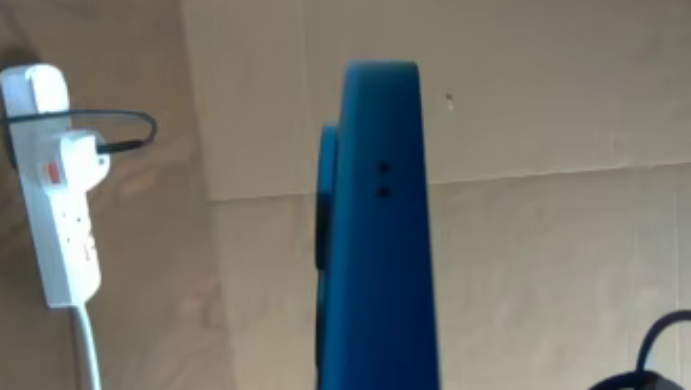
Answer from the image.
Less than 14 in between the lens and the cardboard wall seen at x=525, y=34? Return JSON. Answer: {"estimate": false}
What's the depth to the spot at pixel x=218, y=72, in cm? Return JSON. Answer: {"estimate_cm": 96.6}
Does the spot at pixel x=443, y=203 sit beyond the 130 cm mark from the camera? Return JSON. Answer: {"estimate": false}
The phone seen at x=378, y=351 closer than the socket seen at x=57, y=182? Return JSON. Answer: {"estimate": true}
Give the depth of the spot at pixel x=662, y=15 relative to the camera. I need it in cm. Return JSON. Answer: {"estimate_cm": 84.7}
